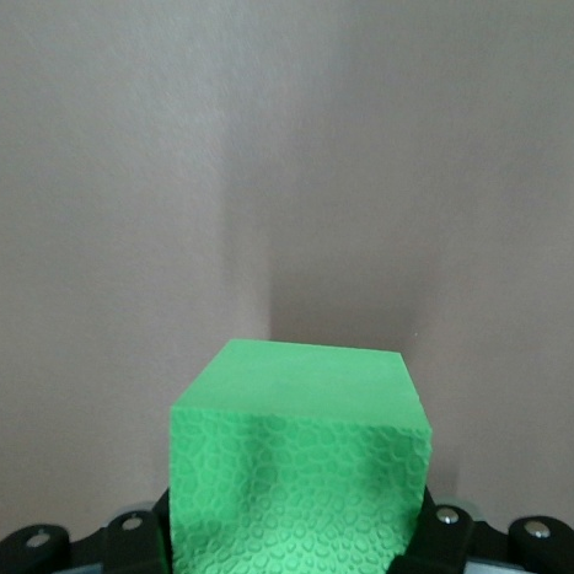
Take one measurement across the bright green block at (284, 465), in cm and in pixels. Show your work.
Actual size ≈ 5.6 cm
Edges: (171, 465), (427, 465)
Size in pixels = 427 - 171 = 256 px
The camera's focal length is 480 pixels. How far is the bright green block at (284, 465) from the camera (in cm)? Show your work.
Depth = focal length × actual size / size in pixels = 480 × 5.6 / 256 = 10.5 cm
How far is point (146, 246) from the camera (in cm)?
20.4
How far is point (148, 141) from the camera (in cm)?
19.7
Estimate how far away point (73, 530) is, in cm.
22.5
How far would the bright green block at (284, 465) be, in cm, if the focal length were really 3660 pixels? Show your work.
Depth = focal length × actual size / size in pixels = 3660 × 5.6 / 256 = 80.1 cm
